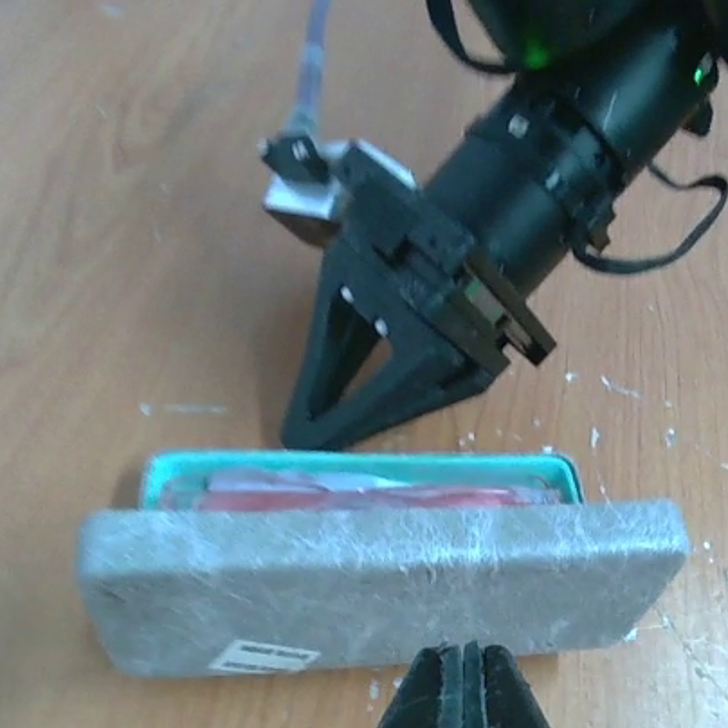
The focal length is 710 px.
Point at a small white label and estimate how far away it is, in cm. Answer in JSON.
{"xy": [244, 656], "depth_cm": 20.0}
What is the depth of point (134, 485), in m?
0.260
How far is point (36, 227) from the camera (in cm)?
32.1
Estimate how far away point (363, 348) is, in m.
0.283
